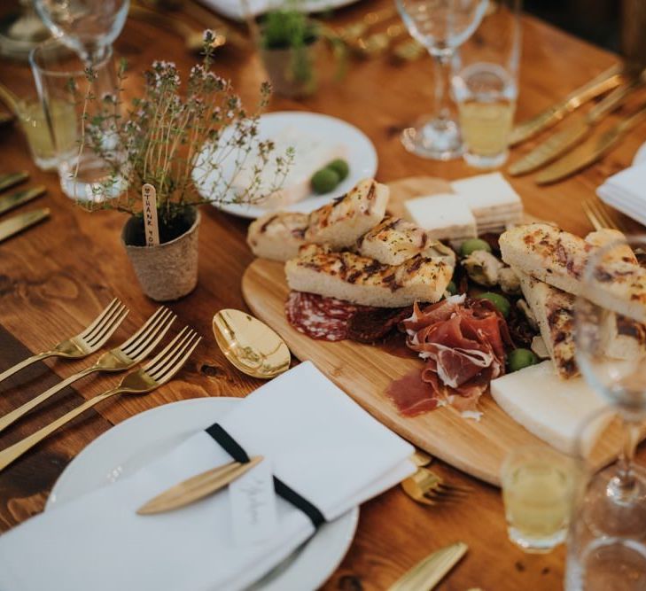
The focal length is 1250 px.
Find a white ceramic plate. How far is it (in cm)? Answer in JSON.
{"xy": [321, 132], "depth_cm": 127.5}
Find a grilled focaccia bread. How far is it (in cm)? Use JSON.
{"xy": [370, 276], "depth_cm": 103.7}
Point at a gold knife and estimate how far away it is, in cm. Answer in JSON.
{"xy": [573, 131], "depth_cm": 125.6}
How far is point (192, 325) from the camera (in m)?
1.075
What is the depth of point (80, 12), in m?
1.271
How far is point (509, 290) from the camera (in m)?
1.051
